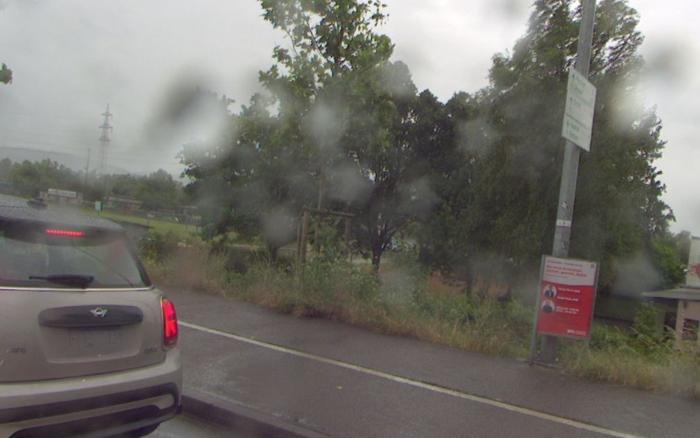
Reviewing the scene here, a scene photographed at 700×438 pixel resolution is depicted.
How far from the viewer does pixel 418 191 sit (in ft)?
127

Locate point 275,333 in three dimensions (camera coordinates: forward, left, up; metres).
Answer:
(8.06, 0.88, -1.30)

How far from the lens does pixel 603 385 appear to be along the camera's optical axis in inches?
288

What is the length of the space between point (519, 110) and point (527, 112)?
16.2 ft

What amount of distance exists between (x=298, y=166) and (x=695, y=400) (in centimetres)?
3358

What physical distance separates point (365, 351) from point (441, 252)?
3716 cm

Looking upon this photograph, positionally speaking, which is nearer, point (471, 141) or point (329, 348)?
point (329, 348)

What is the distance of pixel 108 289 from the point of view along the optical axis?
3633mm

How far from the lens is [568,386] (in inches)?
282

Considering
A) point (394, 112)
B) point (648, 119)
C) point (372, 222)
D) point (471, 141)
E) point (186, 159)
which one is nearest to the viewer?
point (394, 112)

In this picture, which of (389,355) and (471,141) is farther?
(471,141)

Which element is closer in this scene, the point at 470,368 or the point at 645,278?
the point at 470,368

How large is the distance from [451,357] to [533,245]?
2545 cm

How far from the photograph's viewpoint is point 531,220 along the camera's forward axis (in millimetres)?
34757

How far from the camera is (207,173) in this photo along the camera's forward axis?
42.7m

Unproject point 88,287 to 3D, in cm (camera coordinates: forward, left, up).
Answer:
(375, 142, -36)

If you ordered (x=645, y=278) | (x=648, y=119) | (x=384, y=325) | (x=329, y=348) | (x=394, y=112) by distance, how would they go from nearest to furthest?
(x=384, y=325) → (x=329, y=348) → (x=394, y=112) → (x=648, y=119) → (x=645, y=278)

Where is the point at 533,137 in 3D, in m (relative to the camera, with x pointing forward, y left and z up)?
(32.19, -8.63, 3.70)

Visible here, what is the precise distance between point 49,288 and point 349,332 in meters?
5.57

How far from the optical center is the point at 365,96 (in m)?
10.2

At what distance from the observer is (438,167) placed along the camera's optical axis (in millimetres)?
39827

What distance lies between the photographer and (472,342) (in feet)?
28.1

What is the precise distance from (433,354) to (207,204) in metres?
35.8
